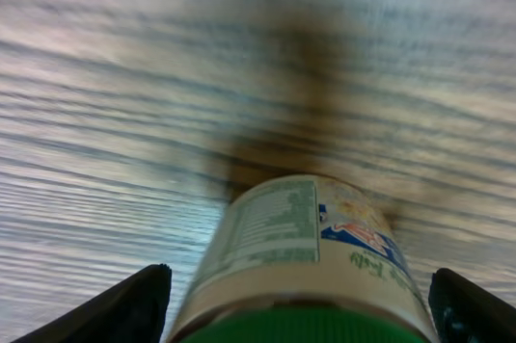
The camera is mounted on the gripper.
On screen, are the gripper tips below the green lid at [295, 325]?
no
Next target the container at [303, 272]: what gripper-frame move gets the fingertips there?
right by 0.0 inches; up by 0.9 inches; back by 0.7 inches
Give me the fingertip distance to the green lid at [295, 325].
1.4 inches
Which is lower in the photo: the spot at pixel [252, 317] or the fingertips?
the spot at pixel [252, 317]
